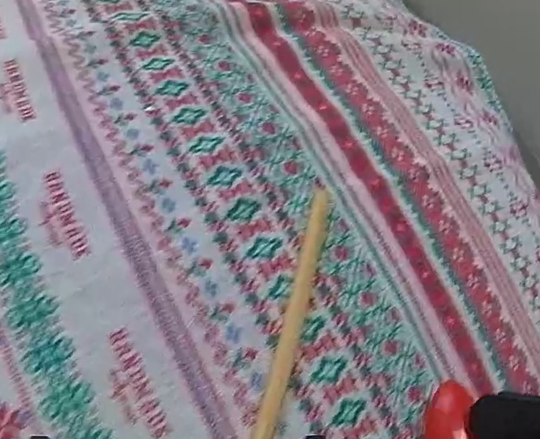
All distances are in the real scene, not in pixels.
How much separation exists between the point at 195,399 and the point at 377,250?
10.5 cm

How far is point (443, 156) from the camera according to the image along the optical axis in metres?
0.26

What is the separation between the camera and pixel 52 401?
14.5 cm

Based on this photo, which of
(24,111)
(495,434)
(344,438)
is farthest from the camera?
(24,111)

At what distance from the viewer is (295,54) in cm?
26.6

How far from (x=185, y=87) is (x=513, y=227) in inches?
7.49

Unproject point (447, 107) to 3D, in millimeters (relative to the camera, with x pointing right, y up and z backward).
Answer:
(110, 72, -288)

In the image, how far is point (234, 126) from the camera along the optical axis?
0.23m

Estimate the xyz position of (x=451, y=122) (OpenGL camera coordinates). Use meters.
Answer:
(0.109, 0.061, -0.280)

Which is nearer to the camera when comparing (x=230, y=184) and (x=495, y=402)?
(x=495, y=402)

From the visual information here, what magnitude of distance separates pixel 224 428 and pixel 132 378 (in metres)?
0.04

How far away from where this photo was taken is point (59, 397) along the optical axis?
0.15m

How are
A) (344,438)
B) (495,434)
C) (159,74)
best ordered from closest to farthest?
(495,434), (344,438), (159,74)

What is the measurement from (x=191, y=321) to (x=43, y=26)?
0.18 metres

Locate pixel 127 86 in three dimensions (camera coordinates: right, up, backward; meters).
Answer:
(-0.064, 0.064, -0.221)

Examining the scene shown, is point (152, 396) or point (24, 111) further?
point (24, 111)

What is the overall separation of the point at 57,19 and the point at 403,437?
0.27m

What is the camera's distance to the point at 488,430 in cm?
15.1

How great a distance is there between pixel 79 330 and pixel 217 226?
2.69 inches

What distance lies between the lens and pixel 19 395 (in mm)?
142

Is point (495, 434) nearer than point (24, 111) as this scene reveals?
Yes

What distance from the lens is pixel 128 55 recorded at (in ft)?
0.76

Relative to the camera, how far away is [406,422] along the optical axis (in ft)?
0.60
